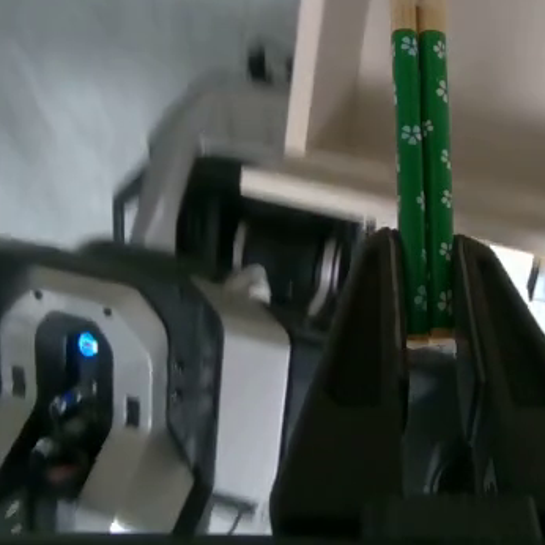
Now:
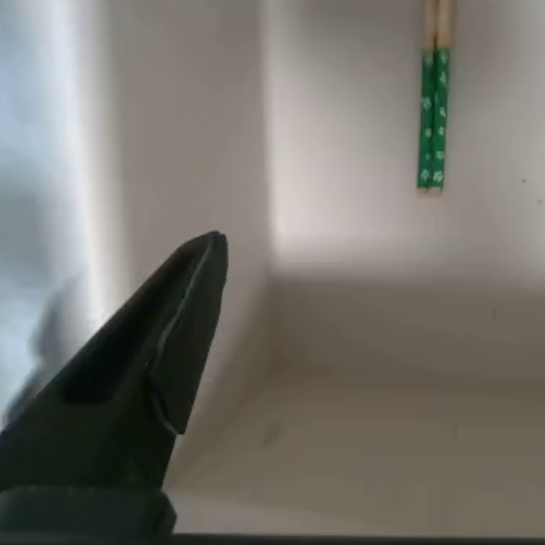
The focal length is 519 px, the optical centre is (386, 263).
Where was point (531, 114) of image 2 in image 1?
[516, 17]
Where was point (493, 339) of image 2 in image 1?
[472, 143]
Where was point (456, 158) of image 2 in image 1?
[470, 35]
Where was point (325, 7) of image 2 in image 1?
out of view
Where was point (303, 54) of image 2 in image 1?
out of view
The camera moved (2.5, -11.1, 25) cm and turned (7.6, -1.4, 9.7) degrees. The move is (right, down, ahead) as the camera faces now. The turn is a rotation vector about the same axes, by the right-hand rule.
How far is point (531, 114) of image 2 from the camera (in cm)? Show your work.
In image 1: (516, 17)
Lens distortion: small
Without the rotation = (516, 17) rotated by (-7.6, 1.4, -9.7) degrees = (486, 77)
Disparity in x = 486 - 531 = -45 px
Pixels from centre = 486 - 386 = 100 px
Depth = (focal length · move right - pixels from centre · move ahead) / disparity = (519 · 2.5 - 100 · 25) / (-45) = (1297.5 - 2500) / (-45) = -1202.5 / (-45) = 26.7 cm
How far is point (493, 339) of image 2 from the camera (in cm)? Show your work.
In image 1: (472, 143)
Lens distortion: small
Without the rotation = (472, 143) rotated by (-7.6, 1.4, -9.7) degrees = (468, 200)
Disparity in y = 200 - 339 = -139 px
Pixels from centre = 200 - 263 = -63 px
Depth = (focal length · move down - pixels from centre · move ahead) / disparity = (519 · (-11.1) - (-63) · 25) / (-139) = (-5760.9 - (-1575)) / (-139) = -4185.9 / (-139) = 30.1 cm
